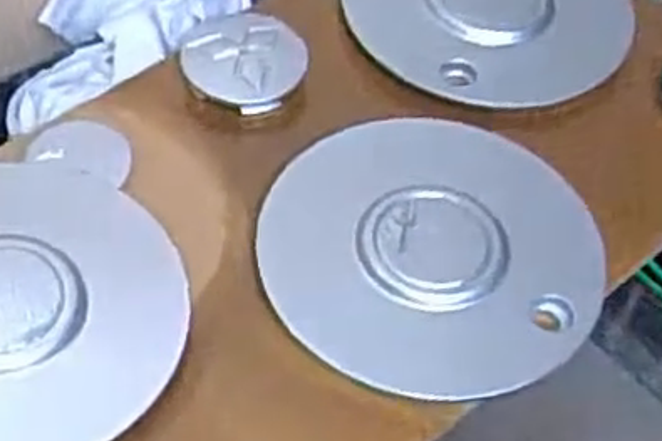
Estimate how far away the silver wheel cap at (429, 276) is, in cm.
46.8
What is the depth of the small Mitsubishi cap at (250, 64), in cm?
52.5
